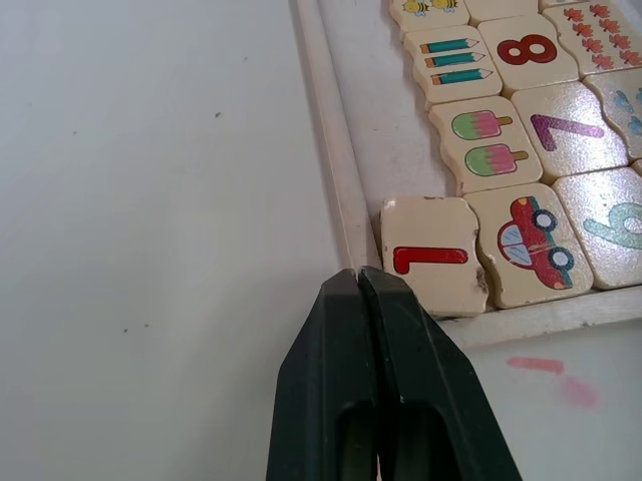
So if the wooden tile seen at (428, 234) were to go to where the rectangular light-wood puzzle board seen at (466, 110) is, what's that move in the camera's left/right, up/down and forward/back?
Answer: right: 1.8 cm / up: 4.2 cm / forward: 1.8 cm
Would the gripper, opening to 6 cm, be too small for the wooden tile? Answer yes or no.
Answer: no
